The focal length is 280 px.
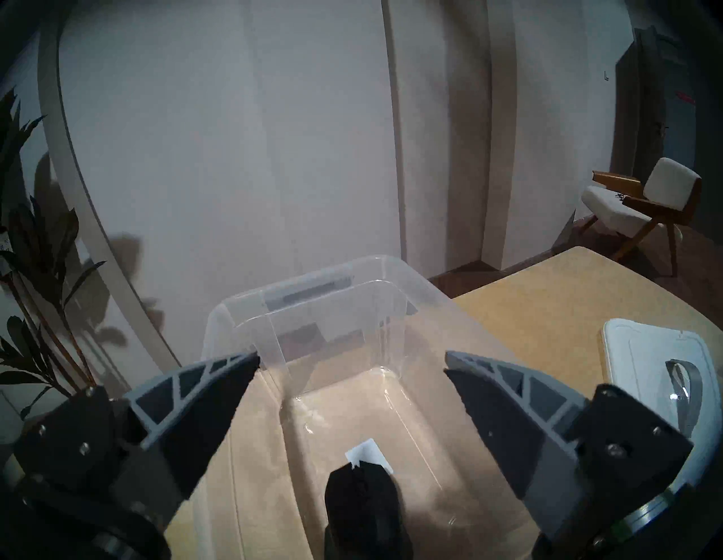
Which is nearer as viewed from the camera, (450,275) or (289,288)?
(289,288)

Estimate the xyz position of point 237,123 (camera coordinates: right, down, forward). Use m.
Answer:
(-0.480, -0.626, 1.036)

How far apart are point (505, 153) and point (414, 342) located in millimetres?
1669

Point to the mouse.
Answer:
(362, 504)

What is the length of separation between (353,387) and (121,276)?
4.151 feet

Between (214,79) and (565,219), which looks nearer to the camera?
(214,79)

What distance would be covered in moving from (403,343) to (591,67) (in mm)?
2962

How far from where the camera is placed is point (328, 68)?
937 millimetres

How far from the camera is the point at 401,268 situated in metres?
0.289

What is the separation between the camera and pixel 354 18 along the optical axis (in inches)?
34.46

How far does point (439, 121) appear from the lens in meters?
1.406

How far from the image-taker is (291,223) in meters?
1.164

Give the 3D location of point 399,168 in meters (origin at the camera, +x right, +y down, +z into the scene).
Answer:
(0.231, -0.590, 1.439)

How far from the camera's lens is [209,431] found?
0.079 meters

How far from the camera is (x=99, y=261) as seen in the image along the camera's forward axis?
92.1 cm

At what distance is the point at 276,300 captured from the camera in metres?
0.289

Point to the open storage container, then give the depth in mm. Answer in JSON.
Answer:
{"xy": [250, 313], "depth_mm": 282}

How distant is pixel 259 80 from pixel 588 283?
125.4cm

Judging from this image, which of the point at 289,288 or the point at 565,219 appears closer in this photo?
the point at 289,288
